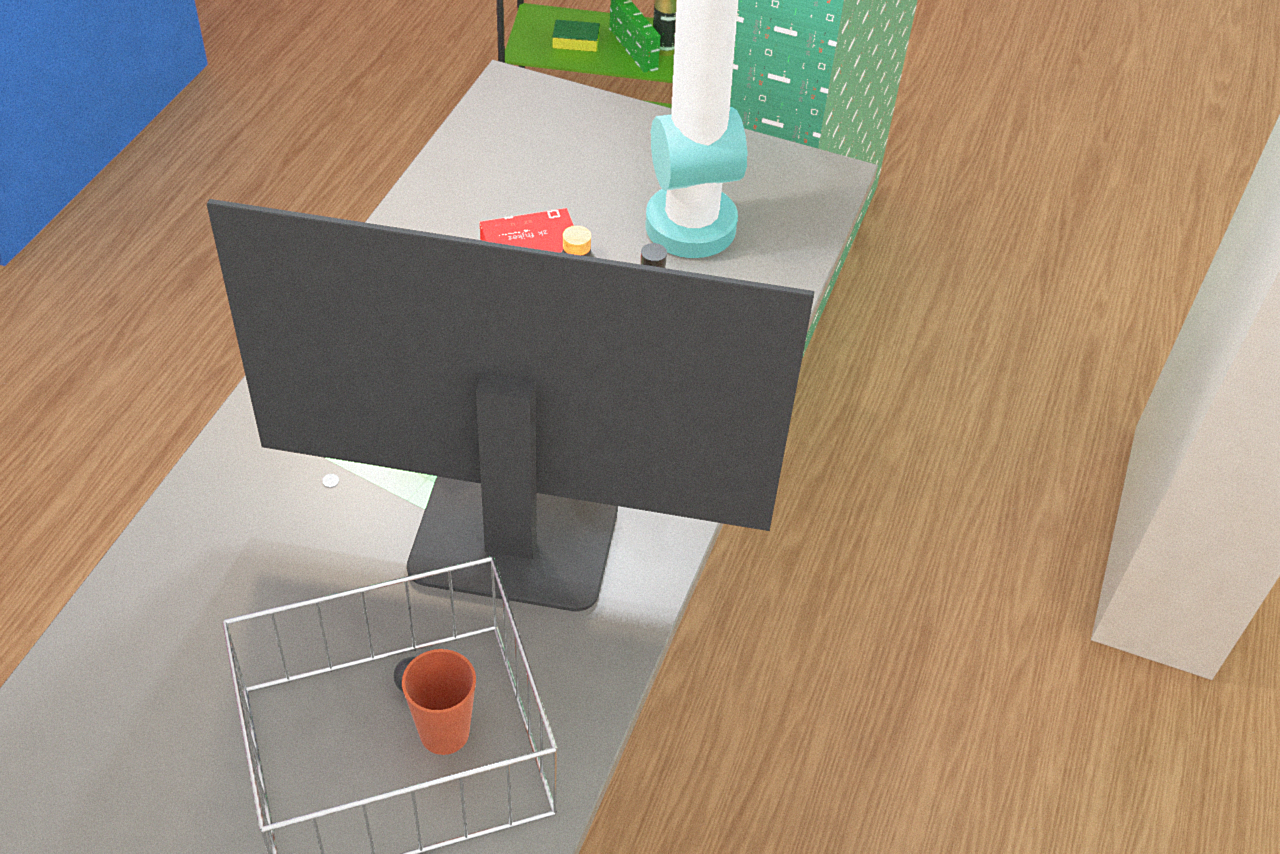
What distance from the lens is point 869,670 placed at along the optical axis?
2.676 meters

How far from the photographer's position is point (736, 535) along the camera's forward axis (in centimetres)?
286.3

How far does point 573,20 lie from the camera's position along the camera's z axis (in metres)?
3.541

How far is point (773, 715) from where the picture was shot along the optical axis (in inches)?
102.57

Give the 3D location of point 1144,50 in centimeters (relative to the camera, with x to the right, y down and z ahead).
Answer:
(137.8, -102.8, 401.6)

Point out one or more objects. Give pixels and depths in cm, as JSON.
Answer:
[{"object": "monitor", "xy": [514, 386], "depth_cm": 147.4}]

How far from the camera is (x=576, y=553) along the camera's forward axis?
5.495 ft

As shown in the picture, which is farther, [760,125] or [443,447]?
[760,125]

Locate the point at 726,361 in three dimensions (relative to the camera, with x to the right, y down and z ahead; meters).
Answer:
(0.083, -0.063, 1.413)

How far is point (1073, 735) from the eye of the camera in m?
2.607

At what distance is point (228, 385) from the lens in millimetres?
3056

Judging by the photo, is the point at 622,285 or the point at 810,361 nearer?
the point at 622,285

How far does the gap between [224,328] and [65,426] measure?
0.393 metres

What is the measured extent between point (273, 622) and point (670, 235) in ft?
2.661

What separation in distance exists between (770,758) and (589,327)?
1350 millimetres

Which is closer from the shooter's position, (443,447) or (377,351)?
(377,351)

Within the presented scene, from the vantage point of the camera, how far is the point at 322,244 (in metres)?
1.388

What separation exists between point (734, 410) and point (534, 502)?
0.905ft
